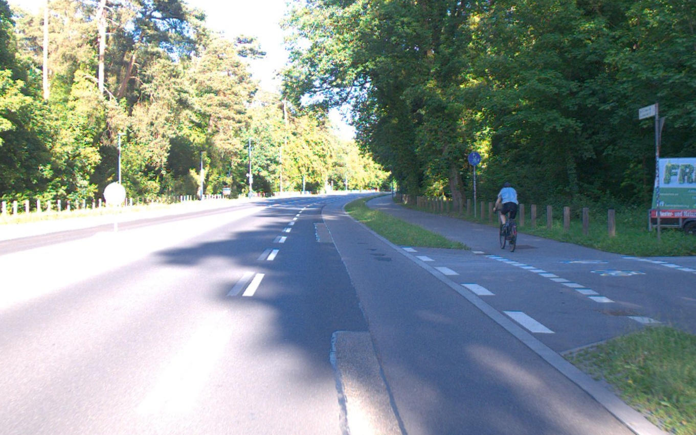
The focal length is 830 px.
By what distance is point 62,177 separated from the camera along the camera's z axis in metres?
49.6

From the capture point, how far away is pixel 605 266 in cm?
1619

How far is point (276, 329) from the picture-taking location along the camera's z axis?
904 centimetres

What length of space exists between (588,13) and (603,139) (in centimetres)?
539

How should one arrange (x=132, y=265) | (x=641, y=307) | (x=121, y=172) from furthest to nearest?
(x=121, y=172) → (x=132, y=265) → (x=641, y=307)

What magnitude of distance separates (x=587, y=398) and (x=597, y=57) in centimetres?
2428

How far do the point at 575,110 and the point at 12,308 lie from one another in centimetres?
2287

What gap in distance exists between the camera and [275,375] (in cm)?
694

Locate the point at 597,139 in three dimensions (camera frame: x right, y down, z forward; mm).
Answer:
(9078, -2724, 30064)

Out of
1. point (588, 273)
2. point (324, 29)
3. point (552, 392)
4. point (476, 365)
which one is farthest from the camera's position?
point (324, 29)

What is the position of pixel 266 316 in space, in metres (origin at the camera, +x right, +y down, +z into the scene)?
(-0.97, 1.13, 9.95)

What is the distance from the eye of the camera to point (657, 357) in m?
7.36

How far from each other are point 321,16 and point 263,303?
36.1m

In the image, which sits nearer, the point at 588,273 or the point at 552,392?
the point at 552,392

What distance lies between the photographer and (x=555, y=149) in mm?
32941

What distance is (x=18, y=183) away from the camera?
148 feet

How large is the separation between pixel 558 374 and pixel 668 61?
19.7 meters

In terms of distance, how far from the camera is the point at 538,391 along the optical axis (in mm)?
6457

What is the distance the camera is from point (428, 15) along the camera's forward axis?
42417 mm

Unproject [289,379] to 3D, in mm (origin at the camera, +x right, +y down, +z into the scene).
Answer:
(-480, 1259, 6803)

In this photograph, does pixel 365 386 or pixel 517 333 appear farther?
pixel 517 333

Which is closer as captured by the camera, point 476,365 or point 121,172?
point 476,365

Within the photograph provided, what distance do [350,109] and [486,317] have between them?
178 feet
